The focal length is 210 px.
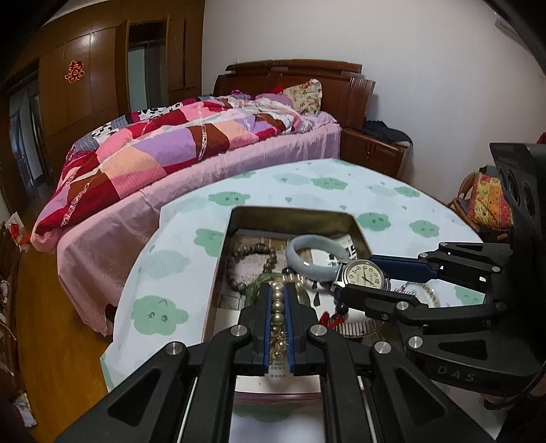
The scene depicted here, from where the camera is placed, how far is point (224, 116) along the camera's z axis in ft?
3.415

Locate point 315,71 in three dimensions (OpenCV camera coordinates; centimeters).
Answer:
(37.6, -152.2, 148.4)

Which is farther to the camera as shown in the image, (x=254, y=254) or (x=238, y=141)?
(x=238, y=141)

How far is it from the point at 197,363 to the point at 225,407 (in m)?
0.024

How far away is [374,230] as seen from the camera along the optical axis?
0.290m

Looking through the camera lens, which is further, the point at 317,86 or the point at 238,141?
the point at 317,86

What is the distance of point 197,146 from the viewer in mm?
781

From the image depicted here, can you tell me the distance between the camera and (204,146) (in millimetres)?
808

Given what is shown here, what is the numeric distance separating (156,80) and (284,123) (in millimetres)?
2751

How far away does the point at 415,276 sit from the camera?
129 millimetres

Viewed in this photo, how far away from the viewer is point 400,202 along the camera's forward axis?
0.354m

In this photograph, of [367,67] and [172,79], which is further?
[172,79]

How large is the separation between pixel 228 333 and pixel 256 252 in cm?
16.9

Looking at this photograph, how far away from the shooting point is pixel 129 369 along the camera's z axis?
12.0 centimetres

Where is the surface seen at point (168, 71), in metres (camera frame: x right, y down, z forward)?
(-1.541, -2.374, 2.040)

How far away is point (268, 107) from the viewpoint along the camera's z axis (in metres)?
1.280

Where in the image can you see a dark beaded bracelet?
[239, 270]

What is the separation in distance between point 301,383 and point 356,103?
1830 mm
